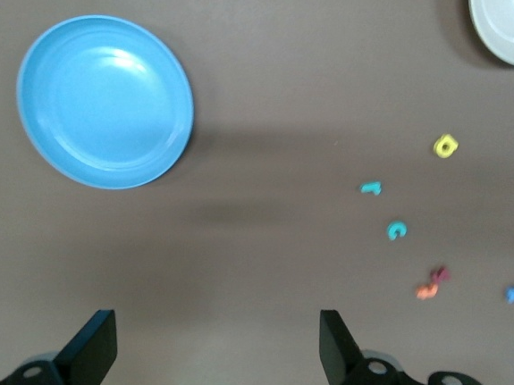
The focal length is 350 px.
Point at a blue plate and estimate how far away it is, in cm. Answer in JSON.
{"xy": [105, 95], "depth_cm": 41.2}
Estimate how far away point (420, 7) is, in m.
0.401
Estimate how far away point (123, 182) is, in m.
0.431
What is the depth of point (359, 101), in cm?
43.3
